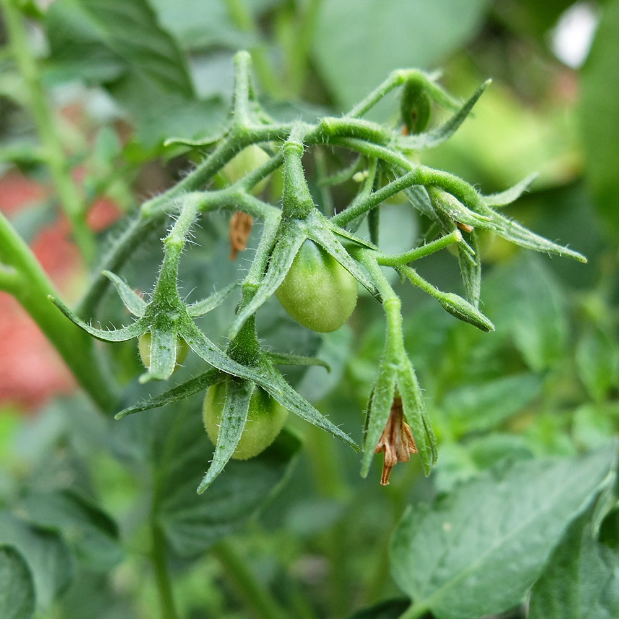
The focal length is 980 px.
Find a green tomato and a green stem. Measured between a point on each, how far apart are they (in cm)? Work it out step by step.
Green tomato: at (318, 290), depth: about 13.7 cm
Green stem: at (419, 251), depth: about 13.3 cm
Gap across the image: about 1.5 cm
Depth gap = 13.7 - 13.3 = 0.4 cm
Straight-line distance = sqrt(gap across the image^2 + depth gap^2) = sqrt(1.5^2 + 0.4^2) = 1.6 cm
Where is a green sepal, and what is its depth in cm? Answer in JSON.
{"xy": [378, 412], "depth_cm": 13.2}
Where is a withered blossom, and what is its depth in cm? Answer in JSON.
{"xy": [395, 441], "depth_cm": 13.9}
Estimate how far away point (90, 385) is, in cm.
20.4
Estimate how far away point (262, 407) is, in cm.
14.6
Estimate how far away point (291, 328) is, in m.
0.18
